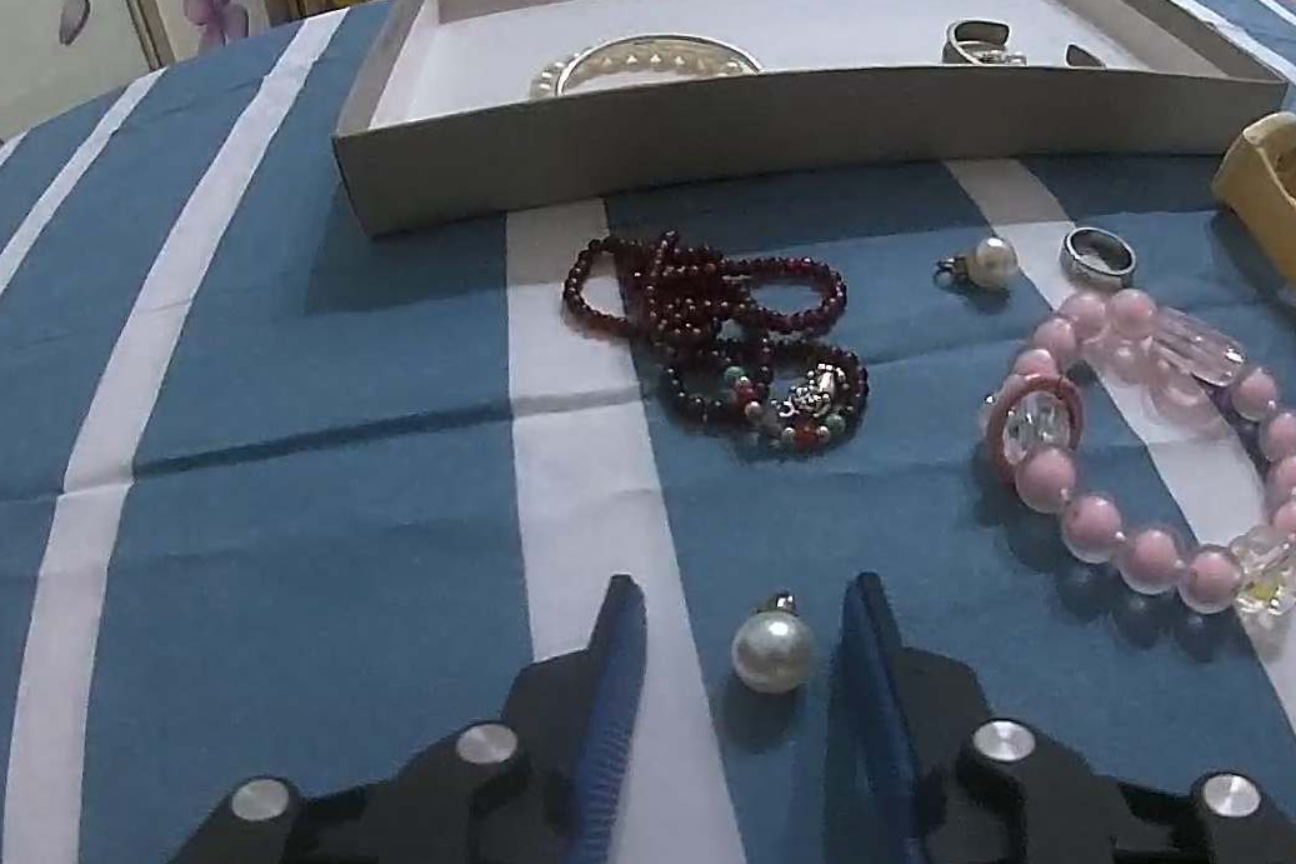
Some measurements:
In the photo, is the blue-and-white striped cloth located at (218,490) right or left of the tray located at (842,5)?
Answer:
Left
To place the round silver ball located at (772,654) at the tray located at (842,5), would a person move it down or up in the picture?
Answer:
Up
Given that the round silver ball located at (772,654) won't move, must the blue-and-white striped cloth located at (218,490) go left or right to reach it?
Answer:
Right
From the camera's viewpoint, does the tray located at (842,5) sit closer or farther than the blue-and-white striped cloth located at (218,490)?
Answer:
Farther
